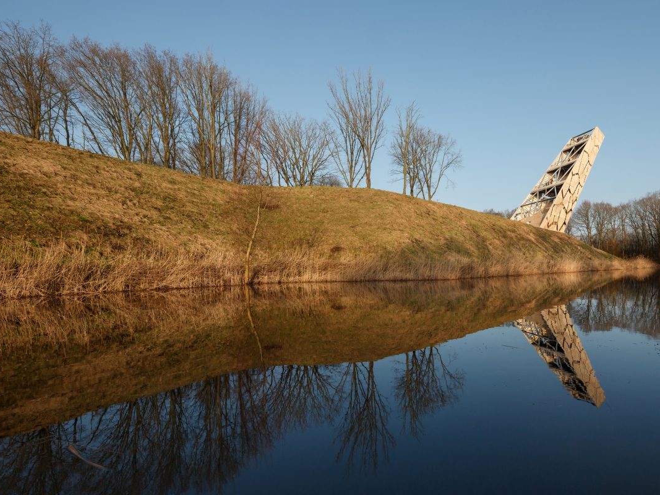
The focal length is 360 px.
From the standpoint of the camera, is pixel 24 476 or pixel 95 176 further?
pixel 95 176

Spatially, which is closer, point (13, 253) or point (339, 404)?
point (339, 404)

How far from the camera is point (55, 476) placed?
2257 mm

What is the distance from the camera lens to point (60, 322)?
746 cm

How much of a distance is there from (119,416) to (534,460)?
3310 mm

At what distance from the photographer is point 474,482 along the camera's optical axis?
7.24 feet

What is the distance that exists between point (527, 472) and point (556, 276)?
24275 millimetres

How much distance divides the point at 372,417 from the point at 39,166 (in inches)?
860

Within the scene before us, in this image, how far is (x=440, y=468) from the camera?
238 centimetres

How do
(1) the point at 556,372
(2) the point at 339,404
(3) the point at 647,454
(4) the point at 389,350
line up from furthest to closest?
(4) the point at 389,350, (1) the point at 556,372, (2) the point at 339,404, (3) the point at 647,454

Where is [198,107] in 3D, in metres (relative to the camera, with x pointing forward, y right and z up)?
(31.96, -11.84, 12.57)

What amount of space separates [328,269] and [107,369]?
13.6 meters

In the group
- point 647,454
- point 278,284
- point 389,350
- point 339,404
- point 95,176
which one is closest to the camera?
point 647,454

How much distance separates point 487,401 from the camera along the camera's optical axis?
11.7ft

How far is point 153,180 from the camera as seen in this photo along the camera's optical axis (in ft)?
74.7

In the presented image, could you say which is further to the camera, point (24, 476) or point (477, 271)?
point (477, 271)

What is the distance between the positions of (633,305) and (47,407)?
13.3 meters

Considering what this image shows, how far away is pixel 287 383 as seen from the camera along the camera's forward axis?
415 centimetres

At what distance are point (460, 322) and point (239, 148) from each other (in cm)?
1318

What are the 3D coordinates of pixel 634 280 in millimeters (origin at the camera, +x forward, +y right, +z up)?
(20882, 17483, -1898)

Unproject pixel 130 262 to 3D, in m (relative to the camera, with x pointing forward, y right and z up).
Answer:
(12.82, -7.20, -0.52)

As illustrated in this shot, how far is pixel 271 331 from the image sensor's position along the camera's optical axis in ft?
21.8

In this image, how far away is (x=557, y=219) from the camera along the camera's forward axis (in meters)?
37.5
